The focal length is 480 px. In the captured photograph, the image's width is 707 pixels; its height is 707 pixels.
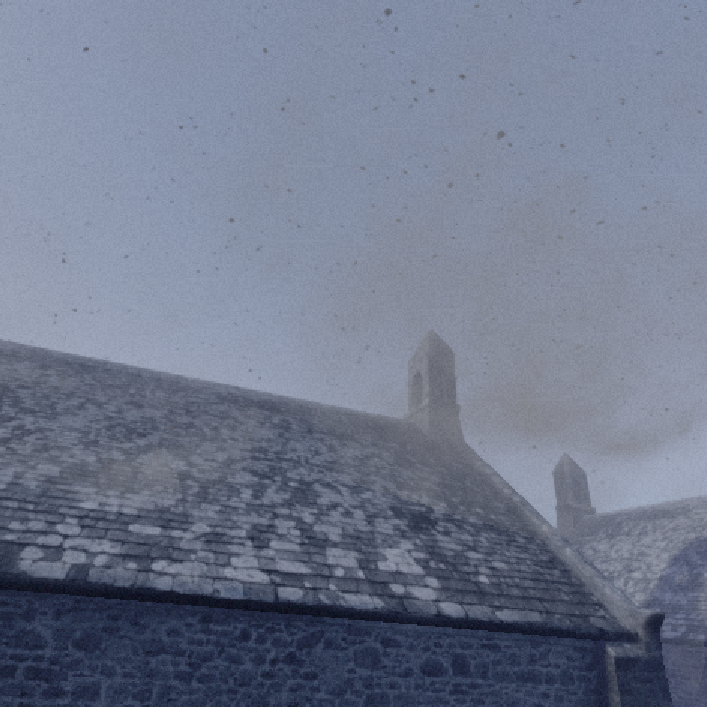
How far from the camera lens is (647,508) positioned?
27.0 m

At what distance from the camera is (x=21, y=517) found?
25.2ft

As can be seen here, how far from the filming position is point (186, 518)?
893cm

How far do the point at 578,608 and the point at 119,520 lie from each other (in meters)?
9.26

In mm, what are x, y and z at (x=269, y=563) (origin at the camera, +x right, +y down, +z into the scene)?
(-1530, 3801, 8520)

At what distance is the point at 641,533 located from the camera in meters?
25.1

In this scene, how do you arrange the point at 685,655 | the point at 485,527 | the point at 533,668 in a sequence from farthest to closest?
the point at 685,655, the point at 485,527, the point at 533,668

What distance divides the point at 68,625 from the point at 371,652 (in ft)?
15.6

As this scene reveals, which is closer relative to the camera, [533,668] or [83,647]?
[83,647]

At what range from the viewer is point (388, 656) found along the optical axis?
8200mm

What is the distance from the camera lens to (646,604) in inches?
800

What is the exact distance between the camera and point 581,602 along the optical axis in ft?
34.2

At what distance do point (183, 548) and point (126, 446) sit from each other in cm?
344

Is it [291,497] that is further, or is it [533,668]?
[291,497]

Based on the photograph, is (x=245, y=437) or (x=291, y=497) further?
(x=245, y=437)

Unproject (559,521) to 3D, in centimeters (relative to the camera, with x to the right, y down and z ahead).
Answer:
(1292, 1087, 3135)

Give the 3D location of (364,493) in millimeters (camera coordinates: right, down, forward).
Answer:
(212, 3515, 11893)

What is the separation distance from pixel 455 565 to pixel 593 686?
3.12m

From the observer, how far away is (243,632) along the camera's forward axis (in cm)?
755

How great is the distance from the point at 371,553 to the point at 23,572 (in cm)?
601

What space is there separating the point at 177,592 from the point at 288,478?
4386 millimetres

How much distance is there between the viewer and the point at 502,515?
13043 mm

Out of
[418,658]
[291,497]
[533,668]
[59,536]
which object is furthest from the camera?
[291,497]
